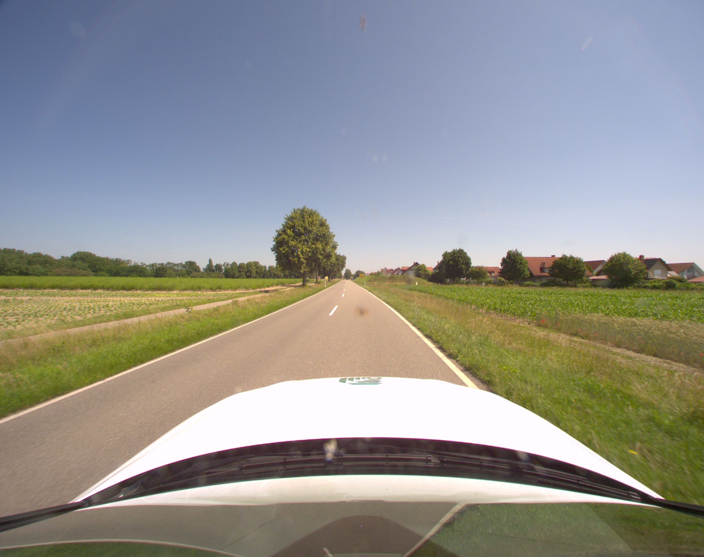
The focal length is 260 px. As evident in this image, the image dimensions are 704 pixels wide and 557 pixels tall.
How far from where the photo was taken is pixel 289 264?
37546mm

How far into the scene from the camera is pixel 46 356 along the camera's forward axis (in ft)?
16.9

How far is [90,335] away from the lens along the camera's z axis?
6720 mm

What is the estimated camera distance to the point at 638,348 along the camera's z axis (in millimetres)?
8247

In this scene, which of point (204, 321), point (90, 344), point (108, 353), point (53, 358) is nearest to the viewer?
point (53, 358)

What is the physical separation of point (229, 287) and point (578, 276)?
7894 centimetres

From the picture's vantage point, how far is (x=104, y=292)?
130 ft

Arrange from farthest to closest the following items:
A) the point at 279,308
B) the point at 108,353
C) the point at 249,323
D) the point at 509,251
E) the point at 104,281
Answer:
1. the point at 509,251
2. the point at 104,281
3. the point at 279,308
4. the point at 249,323
5. the point at 108,353

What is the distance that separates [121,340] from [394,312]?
8991 mm

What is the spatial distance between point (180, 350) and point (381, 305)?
1023 cm

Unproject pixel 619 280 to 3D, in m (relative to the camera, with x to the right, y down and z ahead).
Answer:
(63.45, 0.95, 63.53)

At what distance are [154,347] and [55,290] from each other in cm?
5500

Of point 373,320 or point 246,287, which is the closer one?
point 373,320

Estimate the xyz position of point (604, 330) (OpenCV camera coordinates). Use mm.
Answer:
(9125, 1954, 9706)

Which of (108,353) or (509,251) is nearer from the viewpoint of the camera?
(108,353)

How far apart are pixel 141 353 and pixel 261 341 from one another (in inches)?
93.6

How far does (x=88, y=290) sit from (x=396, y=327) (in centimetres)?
5425

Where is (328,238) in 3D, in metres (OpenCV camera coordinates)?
(-4.14, -5.56, 38.84)

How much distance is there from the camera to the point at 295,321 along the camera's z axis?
988 centimetres

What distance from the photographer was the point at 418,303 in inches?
582

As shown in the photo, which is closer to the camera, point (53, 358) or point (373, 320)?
point (53, 358)

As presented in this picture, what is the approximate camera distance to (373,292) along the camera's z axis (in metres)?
27.1

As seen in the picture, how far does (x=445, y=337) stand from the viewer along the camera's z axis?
5651 mm
